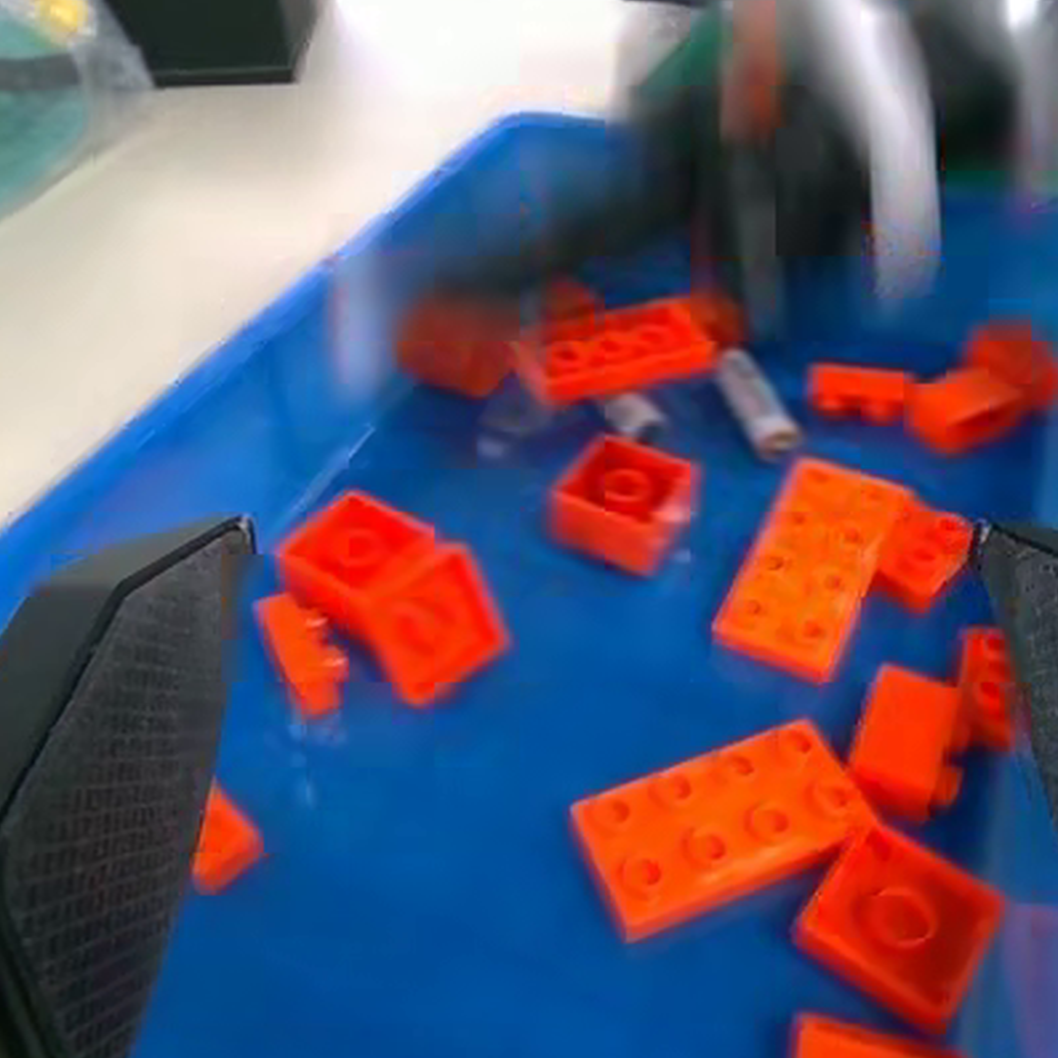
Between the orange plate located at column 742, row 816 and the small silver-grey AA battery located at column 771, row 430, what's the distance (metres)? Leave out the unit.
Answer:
0.127
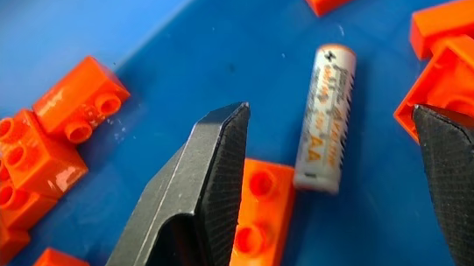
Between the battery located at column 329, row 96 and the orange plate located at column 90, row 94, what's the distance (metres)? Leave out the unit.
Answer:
0.093
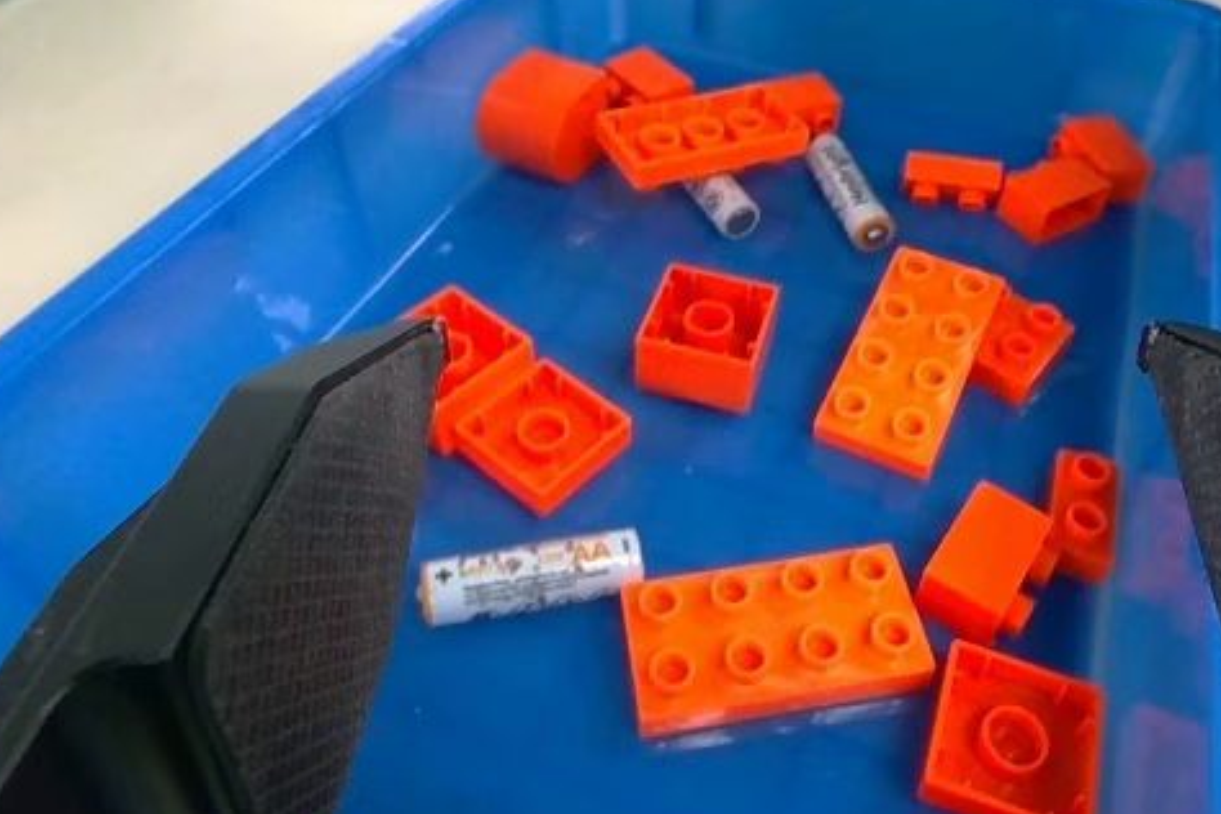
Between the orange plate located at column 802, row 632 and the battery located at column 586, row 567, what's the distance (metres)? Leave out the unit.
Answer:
0.047
